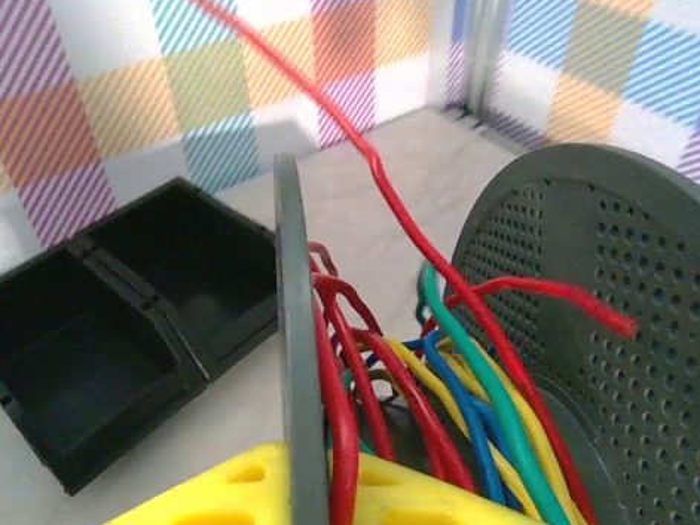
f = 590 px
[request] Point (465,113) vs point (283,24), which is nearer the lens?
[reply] Closer: point (283,24)
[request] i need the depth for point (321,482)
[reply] That's 63mm.
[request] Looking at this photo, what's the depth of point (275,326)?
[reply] Close to 481mm.
